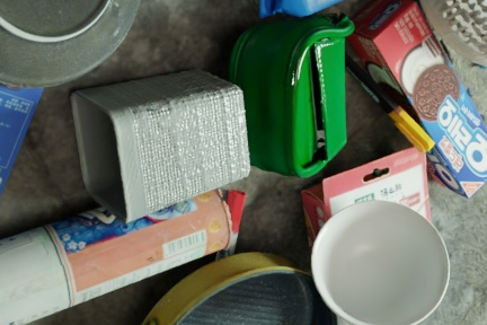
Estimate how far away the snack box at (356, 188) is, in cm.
96.5
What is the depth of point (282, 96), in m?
0.84
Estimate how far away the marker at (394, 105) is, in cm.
93.1
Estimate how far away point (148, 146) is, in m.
0.77
